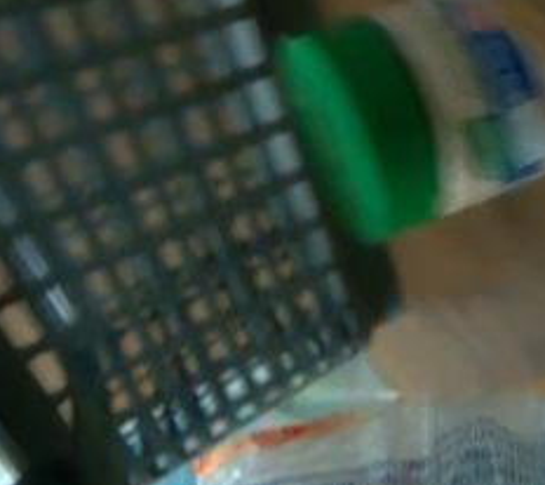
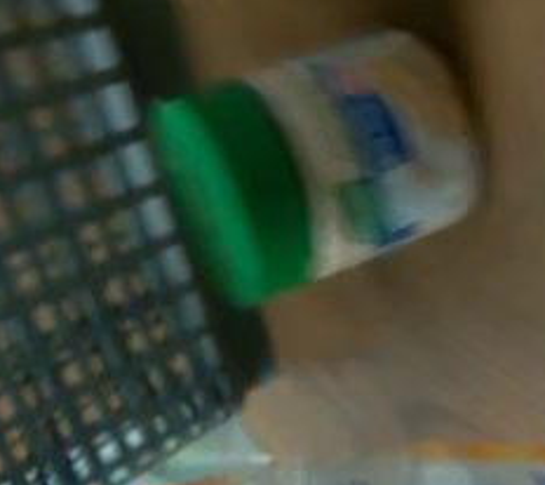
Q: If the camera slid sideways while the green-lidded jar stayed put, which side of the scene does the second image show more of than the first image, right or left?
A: Right
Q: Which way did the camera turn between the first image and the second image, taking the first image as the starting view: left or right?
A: Right
